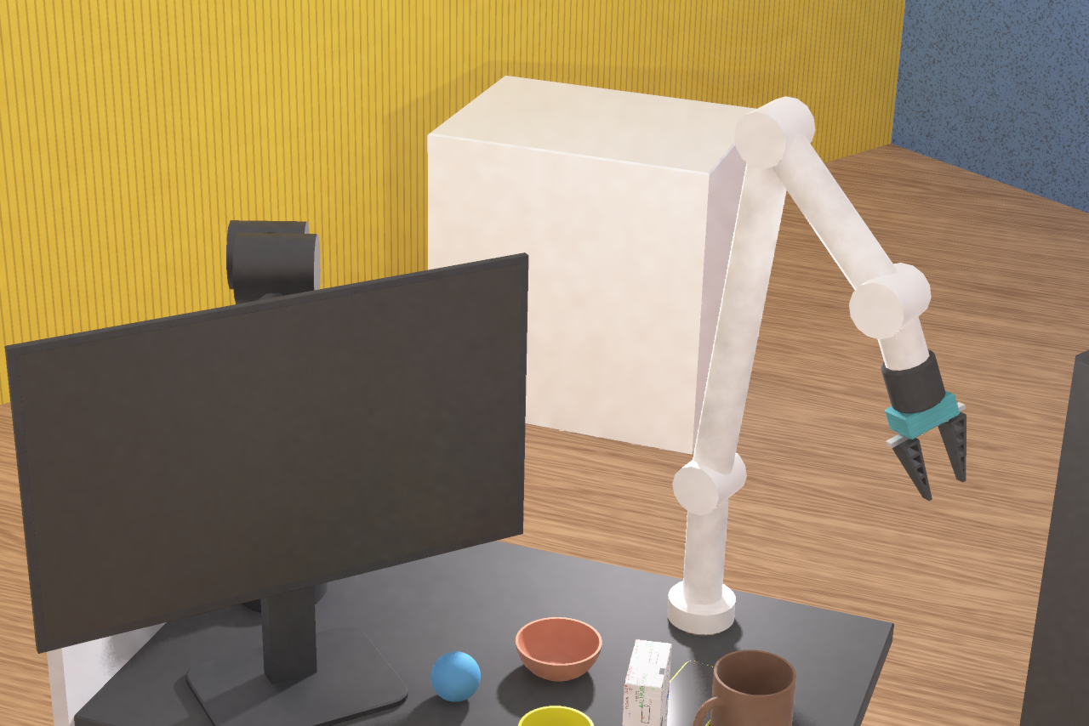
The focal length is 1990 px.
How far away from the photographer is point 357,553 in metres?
2.236

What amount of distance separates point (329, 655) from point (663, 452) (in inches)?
86.63

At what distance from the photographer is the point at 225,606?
2.181 meters

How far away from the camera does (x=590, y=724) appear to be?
2080mm

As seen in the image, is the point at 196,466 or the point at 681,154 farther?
the point at 681,154

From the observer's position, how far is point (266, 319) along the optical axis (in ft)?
6.769

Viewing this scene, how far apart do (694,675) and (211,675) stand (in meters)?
0.555

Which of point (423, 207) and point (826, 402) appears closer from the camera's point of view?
point (826, 402)

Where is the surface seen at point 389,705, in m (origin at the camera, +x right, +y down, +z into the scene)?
(-0.174, 0.385, 2.240)

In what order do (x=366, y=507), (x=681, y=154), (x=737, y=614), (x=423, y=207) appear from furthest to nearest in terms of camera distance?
(x=423, y=207), (x=681, y=154), (x=737, y=614), (x=366, y=507)

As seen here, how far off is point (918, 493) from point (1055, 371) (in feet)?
2.514

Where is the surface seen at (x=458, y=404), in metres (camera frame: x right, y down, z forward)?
(-0.095, 0.046, 2.221)

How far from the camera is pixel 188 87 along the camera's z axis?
4.627m

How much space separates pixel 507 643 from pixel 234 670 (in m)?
0.323

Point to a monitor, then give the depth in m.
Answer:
(271, 470), 2.139 m

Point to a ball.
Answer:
(455, 677)

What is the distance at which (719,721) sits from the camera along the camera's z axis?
2142mm

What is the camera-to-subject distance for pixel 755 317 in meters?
2.216

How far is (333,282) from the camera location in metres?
5.108
